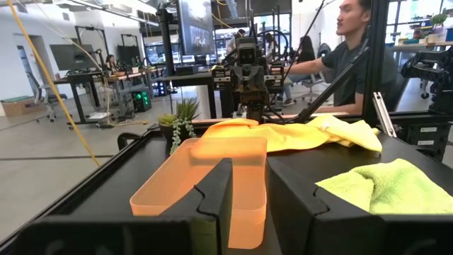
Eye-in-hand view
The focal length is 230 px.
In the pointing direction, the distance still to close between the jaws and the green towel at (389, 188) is 21.4 cm.
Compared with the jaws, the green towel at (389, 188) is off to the right.
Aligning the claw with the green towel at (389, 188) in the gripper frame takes 24.7 cm right and 15.6 cm down.
